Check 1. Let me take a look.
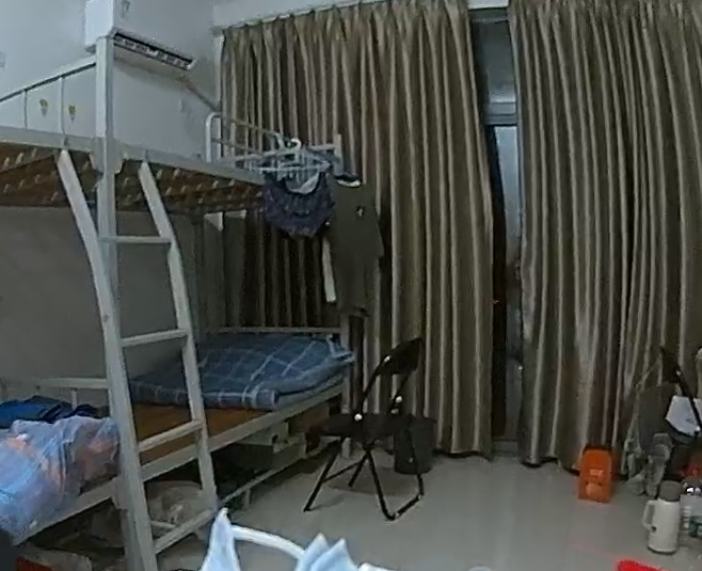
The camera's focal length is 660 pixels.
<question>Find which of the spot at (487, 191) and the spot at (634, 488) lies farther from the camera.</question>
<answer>The spot at (487, 191).</answer>
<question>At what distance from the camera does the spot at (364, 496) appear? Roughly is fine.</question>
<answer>Around 297 centimetres.</answer>
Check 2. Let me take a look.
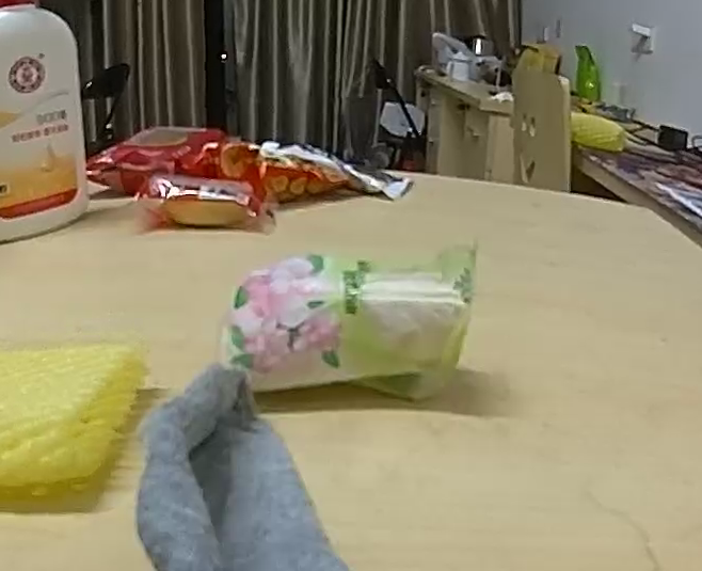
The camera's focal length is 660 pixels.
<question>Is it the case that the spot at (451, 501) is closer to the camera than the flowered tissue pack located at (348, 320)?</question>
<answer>Yes.</answer>
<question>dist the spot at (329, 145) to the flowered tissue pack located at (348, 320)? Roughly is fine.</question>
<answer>Around 353 centimetres.</answer>
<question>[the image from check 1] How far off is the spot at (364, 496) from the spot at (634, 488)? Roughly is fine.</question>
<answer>Around 142 centimetres.</answer>
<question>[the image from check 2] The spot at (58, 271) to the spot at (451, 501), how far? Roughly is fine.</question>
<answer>Around 24 centimetres.</answer>
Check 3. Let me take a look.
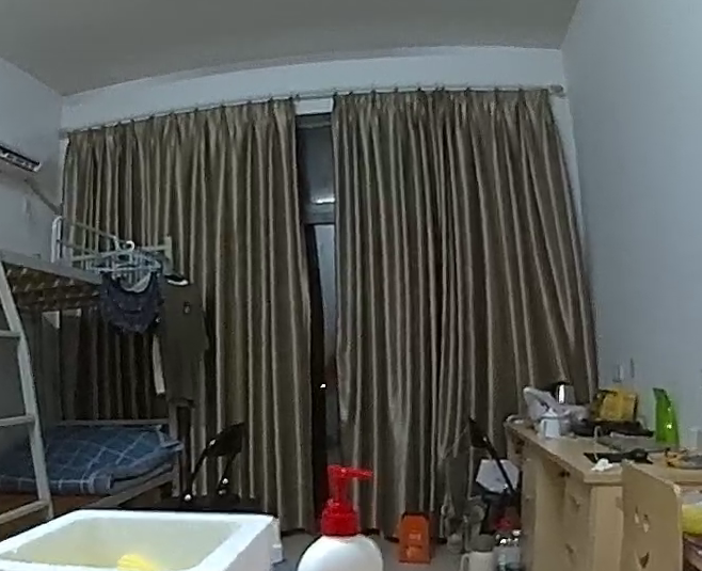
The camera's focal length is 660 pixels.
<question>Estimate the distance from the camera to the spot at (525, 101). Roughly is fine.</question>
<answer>Around 396 centimetres.</answer>
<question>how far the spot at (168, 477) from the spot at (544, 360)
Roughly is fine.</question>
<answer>Around 229 centimetres.</answer>
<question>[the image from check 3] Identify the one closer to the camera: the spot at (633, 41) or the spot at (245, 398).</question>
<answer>The spot at (633, 41).</answer>
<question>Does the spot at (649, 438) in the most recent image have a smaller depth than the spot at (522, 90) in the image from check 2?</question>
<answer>No.</answer>
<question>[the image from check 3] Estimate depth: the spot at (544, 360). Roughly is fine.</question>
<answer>Around 370 centimetres.</answer>
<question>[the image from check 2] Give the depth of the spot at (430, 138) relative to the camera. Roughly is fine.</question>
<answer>Around 281 centimetres.</answer>
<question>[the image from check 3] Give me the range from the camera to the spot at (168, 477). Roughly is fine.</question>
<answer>Around 353 centimetres.</answer>
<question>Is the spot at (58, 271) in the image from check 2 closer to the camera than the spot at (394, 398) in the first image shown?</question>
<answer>Yes.</answer>
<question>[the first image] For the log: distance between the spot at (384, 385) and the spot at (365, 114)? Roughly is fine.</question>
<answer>Around 166 centimetres.</answer>
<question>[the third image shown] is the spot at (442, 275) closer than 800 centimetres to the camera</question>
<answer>Yes.</answer>
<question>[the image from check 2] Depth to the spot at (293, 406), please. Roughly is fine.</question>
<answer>Around 20 centimetres.</answer>
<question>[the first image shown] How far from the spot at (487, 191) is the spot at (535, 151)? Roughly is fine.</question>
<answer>Around 36 centimetres.</answer>
